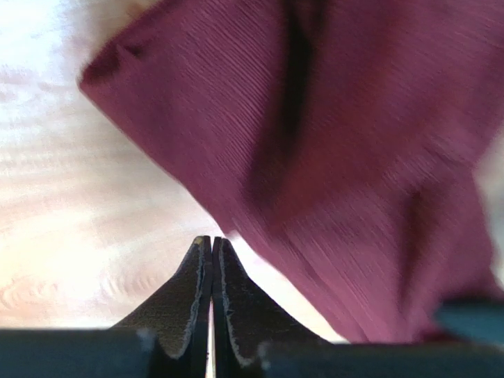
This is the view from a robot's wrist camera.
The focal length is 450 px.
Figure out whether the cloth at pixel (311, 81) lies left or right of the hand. Right
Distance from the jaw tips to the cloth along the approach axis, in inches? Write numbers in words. Two inches
